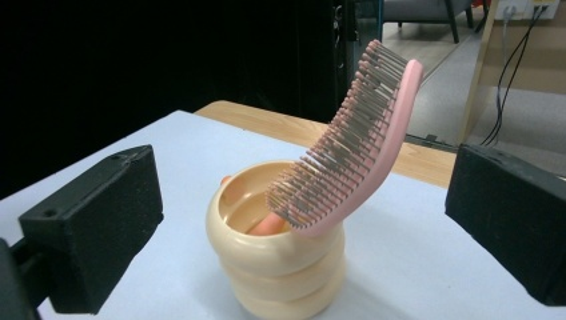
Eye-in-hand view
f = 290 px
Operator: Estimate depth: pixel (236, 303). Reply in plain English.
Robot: I'd say 25.2cm.
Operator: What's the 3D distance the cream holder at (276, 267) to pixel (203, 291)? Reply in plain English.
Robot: roughly 11.9cm
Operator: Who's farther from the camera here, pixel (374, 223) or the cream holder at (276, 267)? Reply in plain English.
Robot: Farther: pixel (374, 223)
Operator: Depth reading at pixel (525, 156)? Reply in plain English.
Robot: Estimated at 135.3cm.
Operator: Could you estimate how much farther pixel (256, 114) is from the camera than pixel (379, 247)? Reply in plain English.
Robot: Depth difference is 30.4cm.
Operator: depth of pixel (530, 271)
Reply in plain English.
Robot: Estimated at 6.7cm.
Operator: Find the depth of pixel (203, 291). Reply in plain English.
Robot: Close to 26.6cm.
